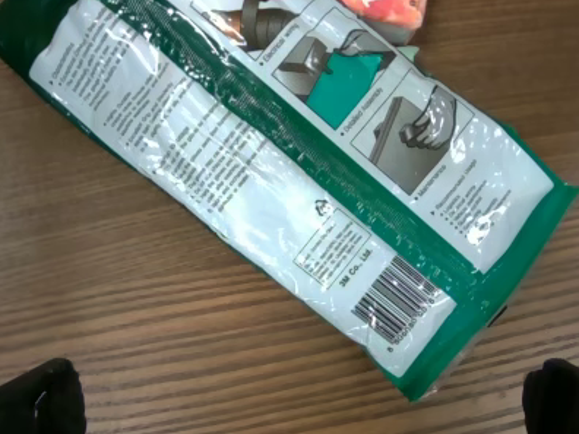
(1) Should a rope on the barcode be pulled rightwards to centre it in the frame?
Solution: no
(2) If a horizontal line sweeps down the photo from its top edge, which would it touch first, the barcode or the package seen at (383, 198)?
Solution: the package
